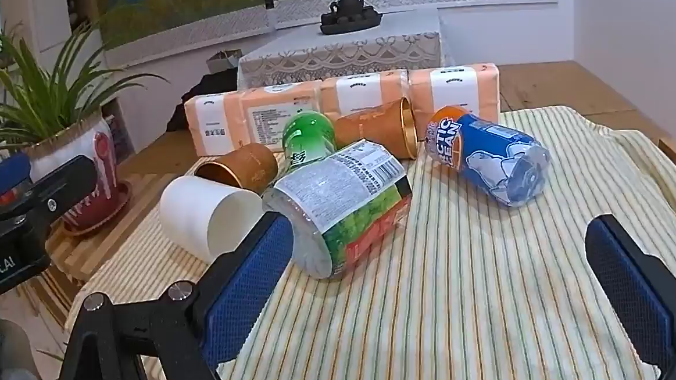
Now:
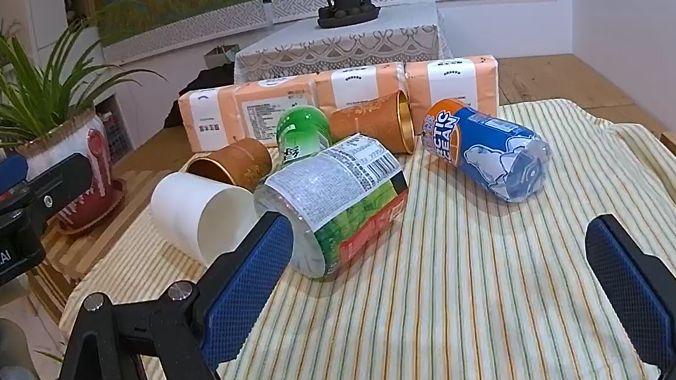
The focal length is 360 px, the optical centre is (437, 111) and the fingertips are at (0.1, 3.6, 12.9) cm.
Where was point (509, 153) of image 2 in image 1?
[510, 159]
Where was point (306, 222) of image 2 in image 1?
[314, 224]
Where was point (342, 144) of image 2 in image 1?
[348, 150]
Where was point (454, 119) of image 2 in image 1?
[456, 126]
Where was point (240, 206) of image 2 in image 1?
[247, 209]
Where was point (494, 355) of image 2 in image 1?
[495, 353]
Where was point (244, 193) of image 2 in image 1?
[252, 196]
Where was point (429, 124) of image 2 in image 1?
[432, 130]
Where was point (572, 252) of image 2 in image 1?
[571, 255]
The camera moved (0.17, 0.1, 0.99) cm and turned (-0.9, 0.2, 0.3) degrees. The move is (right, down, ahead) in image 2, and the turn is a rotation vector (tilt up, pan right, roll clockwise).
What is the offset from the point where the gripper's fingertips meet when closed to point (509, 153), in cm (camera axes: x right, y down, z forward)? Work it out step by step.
Match in image 1: (510, 159)
Lens distortion: small
Without the rotation = (510, 159) rotated by (0.9, -0.2, -0.3) degrees = (509, 153)
Disparity in x = 509 - 509 = 0 px, too small to triangulate
Depth ≈ 28.8 cm
Right of the camera = (x - centre x) * depth / focal length = (509 - 437) * 28.8 / 360 = 5.8 cm
Down from the camera = (y - centre y) * depth / focal length = (153 - 111) * 28.8 / 360 = 3.4 cm
From the fingertips = (right, down, depth) - fingertips = (5.8, 3.4, 28.8) - (0.1, 3.6, 12.9) = (5.7, -0.2, 15.9) cm
Between the fingers? no
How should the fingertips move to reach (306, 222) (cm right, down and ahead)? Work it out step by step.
Match in image 1: (314, 224)
Lens distortion: too large to triangulate
Depth ≈ 20.8 cm
Right of the camera ≈ -8.3 cm
Down from the camera ≈ 7.0 cm
From the fingertips = (right, down, depth) - fingertips = (-8.3, 7.0, 20.8) - (0.1, 3.6, 12.9) = (-8.4, 3.4, 7.9) cm
Between the fingers? no
